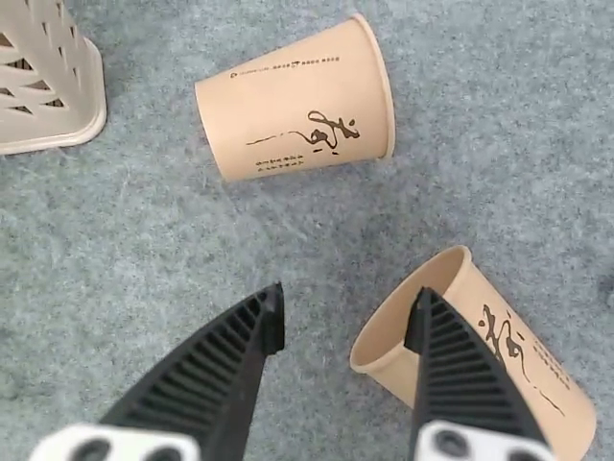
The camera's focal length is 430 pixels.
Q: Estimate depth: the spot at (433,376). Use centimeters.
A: 9.5 cm
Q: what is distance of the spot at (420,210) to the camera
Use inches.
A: 9.9 in
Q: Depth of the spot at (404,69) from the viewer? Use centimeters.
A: 27.8 cm
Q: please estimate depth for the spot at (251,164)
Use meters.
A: 0.212 m
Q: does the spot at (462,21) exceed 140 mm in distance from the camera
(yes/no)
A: Yes
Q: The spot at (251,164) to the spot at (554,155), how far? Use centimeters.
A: 18.7 cm
